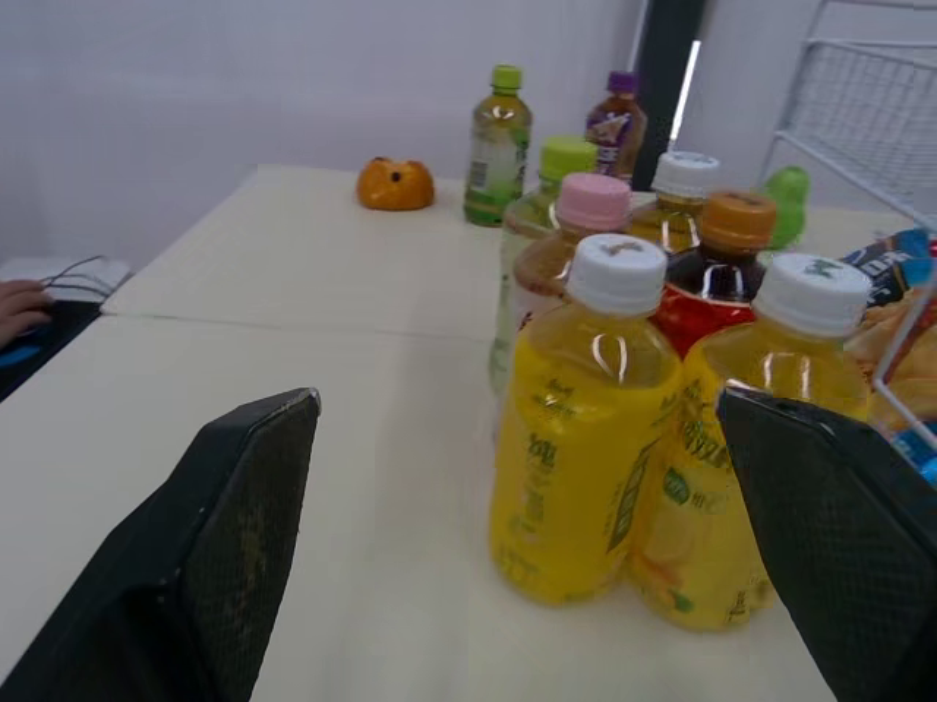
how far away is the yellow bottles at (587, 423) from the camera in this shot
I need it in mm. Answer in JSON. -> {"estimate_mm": 195}
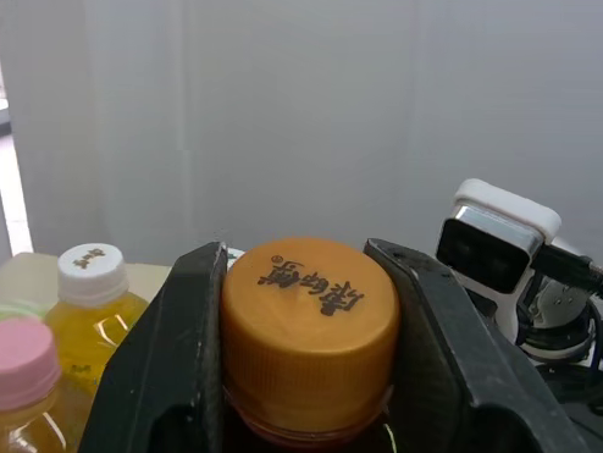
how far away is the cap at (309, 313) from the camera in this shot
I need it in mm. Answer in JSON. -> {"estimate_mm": 73}
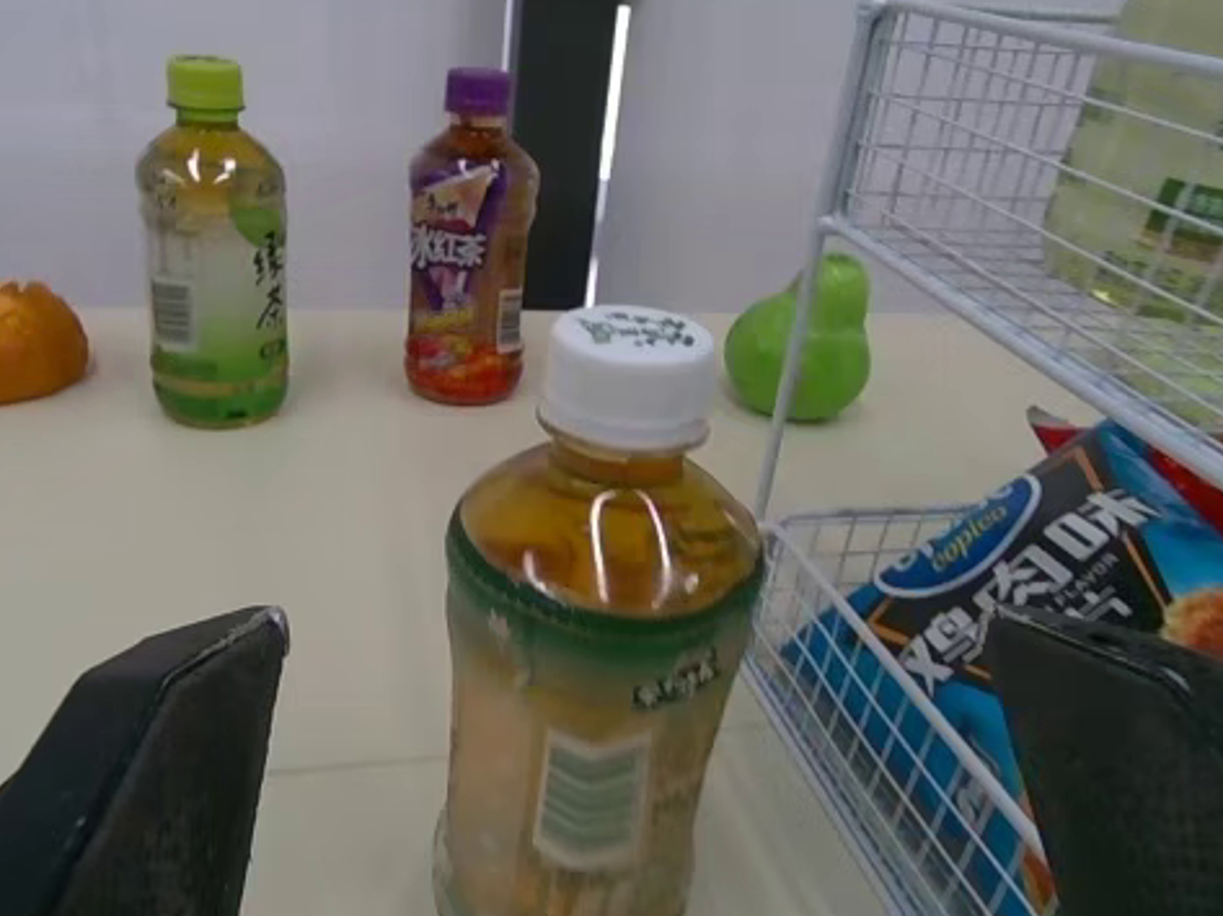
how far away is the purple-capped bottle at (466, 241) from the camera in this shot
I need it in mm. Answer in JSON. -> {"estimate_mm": 476}
